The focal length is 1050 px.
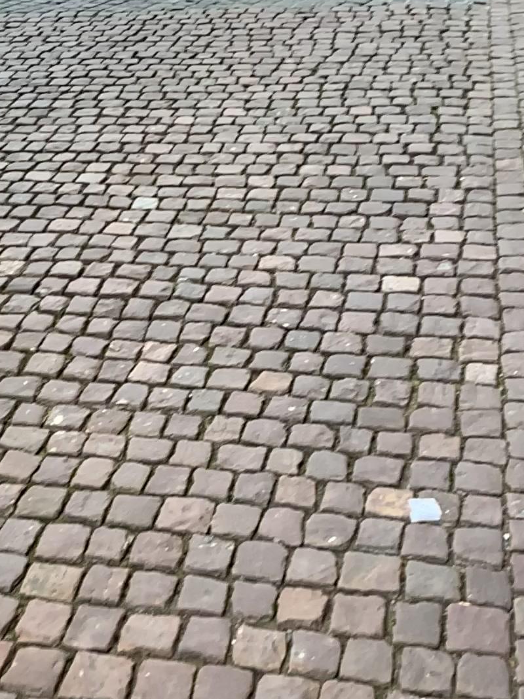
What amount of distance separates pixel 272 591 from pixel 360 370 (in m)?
0.82

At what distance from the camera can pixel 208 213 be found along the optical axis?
357 cm

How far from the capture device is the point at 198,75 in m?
5.02

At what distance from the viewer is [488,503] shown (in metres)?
2.21

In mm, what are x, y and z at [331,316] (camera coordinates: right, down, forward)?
(190, -91, 2932)

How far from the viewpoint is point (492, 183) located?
367 cm

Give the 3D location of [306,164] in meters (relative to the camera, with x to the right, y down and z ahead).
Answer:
(0.16, -0.68, 3.92)

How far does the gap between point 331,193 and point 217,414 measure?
4.49ft

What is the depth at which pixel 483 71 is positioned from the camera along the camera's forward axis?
4840 millimetres

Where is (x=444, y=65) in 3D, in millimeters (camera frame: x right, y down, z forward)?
(834, -1306, 4959)

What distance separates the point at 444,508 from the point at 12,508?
925 millimetres

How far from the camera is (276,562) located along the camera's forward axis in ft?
6.83

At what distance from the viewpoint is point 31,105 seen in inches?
185

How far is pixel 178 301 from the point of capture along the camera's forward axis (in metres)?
3.04

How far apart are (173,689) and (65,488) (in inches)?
24.9

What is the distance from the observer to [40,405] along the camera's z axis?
2.59 m

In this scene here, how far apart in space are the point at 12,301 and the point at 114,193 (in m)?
0.82
